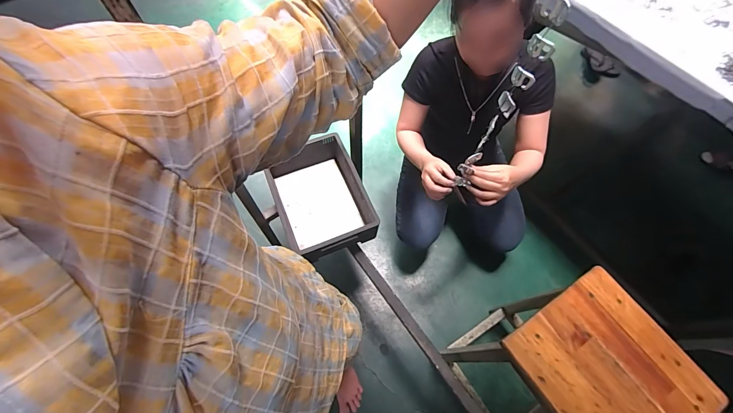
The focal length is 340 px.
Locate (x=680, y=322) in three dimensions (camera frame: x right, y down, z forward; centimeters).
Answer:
(98.3, 36.4, 105.2)

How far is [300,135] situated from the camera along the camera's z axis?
0.976ft

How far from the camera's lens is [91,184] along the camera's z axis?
142 mm

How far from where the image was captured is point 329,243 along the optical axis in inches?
35.29

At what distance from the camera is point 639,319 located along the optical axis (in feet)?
2.15

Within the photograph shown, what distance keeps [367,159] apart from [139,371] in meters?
1.40

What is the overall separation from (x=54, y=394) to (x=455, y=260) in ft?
4.35

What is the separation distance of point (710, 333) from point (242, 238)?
4.477ft

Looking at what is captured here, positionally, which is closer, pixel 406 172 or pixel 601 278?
pixel 601 278

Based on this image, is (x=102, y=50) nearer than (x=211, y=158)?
Yes

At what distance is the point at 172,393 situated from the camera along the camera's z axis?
0.19 m

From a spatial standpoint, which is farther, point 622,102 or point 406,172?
point 622,102

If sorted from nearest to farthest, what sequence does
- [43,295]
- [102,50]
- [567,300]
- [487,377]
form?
[43,295] < [102,50] < [567,300] < [487,377]

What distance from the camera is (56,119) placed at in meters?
0.13

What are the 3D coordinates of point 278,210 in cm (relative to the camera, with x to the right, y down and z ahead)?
(-27.0, 1.2, 103.2)

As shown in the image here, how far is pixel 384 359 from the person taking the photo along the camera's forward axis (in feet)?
3.85

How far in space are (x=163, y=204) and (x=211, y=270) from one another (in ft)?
0.18

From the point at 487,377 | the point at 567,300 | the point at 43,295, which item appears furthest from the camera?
the point at 487,377

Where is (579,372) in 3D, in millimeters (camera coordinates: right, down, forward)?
(390, 304, 615)

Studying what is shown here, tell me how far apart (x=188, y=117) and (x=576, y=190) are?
1556 millimetres

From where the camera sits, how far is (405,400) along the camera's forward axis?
111.2 cm

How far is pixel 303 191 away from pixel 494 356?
0.70 meters

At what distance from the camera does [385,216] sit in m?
1.43
